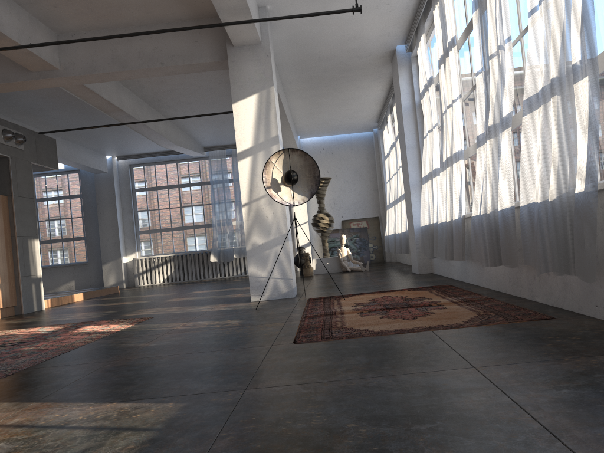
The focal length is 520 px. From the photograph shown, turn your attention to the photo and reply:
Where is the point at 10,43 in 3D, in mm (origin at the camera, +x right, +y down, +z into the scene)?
(-3795, -2355, 6323)

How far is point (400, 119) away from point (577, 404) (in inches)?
319

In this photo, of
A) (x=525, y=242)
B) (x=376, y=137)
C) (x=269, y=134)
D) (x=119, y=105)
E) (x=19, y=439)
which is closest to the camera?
(x=19, y=439)

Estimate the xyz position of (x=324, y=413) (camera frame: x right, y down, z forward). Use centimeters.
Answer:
(0, 68, 203)

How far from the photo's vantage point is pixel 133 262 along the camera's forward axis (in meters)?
15.7

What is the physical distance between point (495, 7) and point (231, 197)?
12107 mm

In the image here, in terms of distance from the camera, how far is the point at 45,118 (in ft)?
36.8

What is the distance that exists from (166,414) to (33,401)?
0.95 meters

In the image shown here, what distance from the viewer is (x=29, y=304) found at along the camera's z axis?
30.0 feet

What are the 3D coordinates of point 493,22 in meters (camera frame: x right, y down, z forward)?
(1.54, -1.97, 4.77)

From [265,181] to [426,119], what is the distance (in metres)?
3.13

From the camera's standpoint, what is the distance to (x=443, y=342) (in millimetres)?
3145

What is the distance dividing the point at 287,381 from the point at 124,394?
84 cm

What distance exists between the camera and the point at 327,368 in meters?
2.77

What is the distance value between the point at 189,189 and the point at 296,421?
14779 mm

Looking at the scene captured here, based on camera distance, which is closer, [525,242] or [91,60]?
[525,242]

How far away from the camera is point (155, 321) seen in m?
5.79

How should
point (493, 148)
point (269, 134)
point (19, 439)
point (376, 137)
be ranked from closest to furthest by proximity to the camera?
1. point (19, 439)
2. point (493, 148)
3. point (269, 134)
4. point (376, 137)

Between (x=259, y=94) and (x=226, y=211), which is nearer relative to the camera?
(x=259, y=94)

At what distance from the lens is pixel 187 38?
23.9 feet

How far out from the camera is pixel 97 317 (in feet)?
23.1

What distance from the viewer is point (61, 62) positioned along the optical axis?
7296mm

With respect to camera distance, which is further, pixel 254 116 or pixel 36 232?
pixel 36 232
